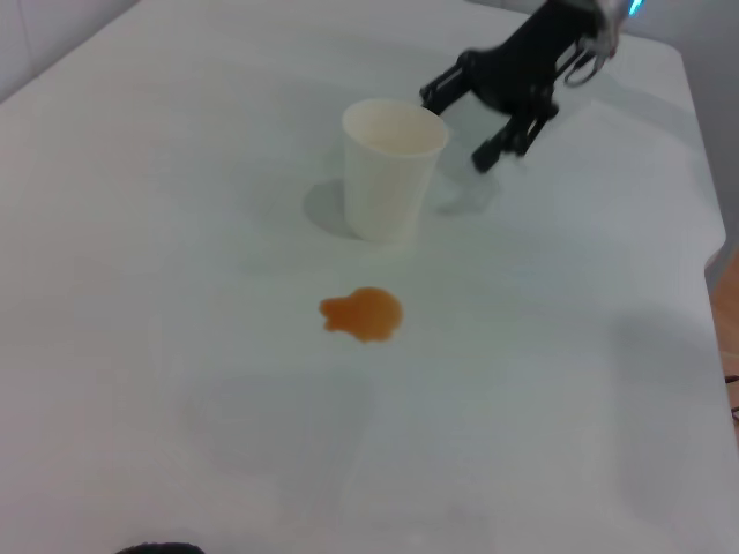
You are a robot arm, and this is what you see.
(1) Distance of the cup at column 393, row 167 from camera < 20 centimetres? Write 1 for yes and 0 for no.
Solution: 0
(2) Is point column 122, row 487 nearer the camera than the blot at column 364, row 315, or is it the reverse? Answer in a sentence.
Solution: In the comparison between point column 122, row 487 and the blot at column 364, row 315, the closer to the camera is point column 122, row 487.
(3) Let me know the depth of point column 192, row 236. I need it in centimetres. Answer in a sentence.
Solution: Seen from the camera, point column 192, row 236 lies at a depth of 48.9 centimetres.
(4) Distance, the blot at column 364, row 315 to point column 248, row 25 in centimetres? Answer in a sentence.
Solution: Going straight from the blot at column 364, row 315 to point column 248, row 25 covers 43.6 centimetres.
